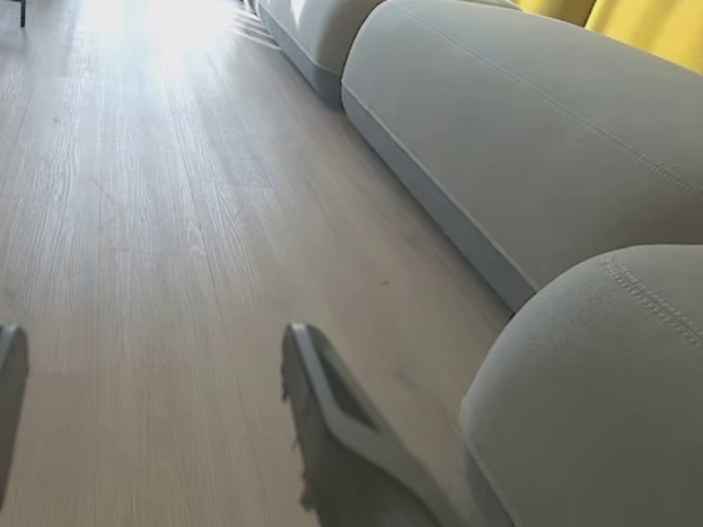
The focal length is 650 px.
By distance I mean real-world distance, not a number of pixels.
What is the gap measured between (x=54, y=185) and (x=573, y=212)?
0.88 m

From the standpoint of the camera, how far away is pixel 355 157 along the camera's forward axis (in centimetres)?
168.9

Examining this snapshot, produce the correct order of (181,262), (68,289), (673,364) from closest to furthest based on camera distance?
(673,364) → (68,289) → (181,262)

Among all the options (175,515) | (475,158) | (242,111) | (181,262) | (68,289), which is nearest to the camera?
(175,515)

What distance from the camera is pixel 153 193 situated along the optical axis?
1.23 meters

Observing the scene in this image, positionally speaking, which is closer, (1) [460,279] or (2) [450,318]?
(2) [450,318]

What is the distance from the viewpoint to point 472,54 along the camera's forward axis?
4.335ft

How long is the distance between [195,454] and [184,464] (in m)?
0.02

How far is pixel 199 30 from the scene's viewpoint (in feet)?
8.32

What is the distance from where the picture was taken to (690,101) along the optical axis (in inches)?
44.97

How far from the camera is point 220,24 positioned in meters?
2.74

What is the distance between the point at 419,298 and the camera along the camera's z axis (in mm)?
1154

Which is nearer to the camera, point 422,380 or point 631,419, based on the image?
point 631,419

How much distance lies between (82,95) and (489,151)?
1.06 metres

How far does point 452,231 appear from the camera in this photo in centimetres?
129.5

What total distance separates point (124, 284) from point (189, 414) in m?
0.29

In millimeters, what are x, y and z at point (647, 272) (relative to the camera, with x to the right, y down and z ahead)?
(234, 8, 604)

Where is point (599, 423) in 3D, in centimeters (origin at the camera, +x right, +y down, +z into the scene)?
(18.7, 12.6, 56.6)

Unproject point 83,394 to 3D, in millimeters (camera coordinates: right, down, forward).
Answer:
(-322, 163, 732)

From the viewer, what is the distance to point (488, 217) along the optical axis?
3.835ft

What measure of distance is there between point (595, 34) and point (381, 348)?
99.6cm

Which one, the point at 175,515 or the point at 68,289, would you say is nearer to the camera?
the point at 175,515

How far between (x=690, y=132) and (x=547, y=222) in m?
0.21
